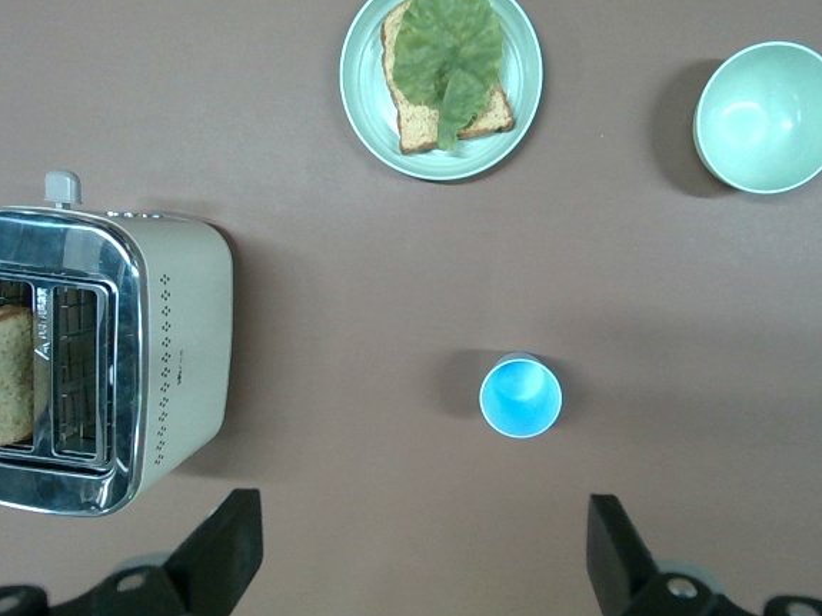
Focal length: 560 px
how much further does the gripper need to advance to be level with the blue cup at (521, 393)
(in cm) ~42.4 cm.
Side offset from my fingertips to the blue cup at (521, 393)? (in cm) 7.4 cm right.
